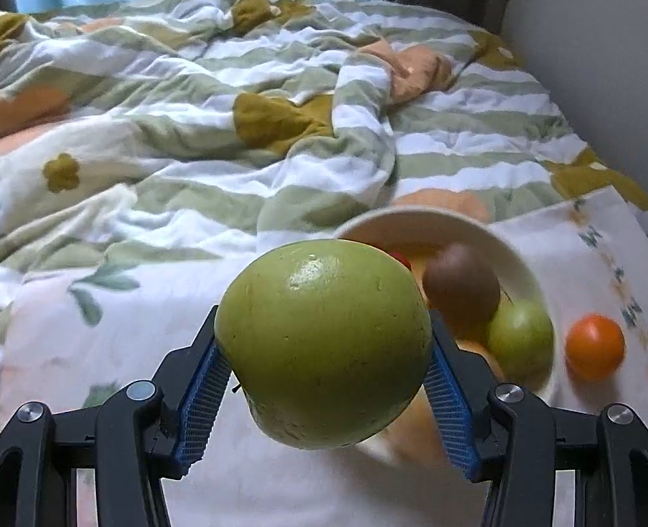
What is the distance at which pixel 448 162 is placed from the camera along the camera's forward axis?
2.165ft

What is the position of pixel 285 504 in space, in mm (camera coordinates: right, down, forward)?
(-24, 154, 218)

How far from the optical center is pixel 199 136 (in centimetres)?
59.1

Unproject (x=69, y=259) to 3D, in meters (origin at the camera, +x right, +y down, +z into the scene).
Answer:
(-0.363, 0.005, 0.483)

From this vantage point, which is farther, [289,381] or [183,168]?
[183,168]

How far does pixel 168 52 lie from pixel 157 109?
16.5 centimetres

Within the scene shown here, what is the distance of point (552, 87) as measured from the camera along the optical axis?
963 mm

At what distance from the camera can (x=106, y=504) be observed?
0.151ft

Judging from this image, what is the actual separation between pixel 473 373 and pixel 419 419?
0.11m

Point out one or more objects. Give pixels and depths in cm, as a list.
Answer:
- cream bowl (501,262): 30.5 cm
- large green apple (324,329): 7.8 cm

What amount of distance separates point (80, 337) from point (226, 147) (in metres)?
0.43

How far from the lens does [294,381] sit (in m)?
0.08

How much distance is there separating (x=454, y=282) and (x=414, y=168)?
42.3 cm

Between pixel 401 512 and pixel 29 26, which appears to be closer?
pixel 401 512

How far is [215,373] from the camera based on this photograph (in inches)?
3.65

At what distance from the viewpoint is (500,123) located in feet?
2.42

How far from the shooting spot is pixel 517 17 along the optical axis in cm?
101.0
